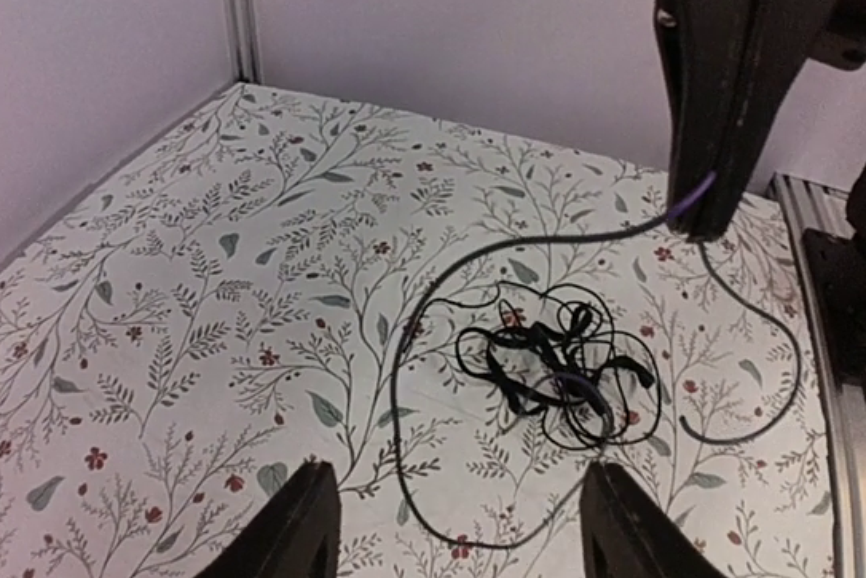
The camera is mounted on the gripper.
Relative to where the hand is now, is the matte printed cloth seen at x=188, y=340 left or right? left
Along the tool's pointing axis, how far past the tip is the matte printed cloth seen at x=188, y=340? 0.219 metres
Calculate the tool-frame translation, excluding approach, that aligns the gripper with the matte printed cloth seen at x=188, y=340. left by 0.199 metres, then down by 0.151 metres
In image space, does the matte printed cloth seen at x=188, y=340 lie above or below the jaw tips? above
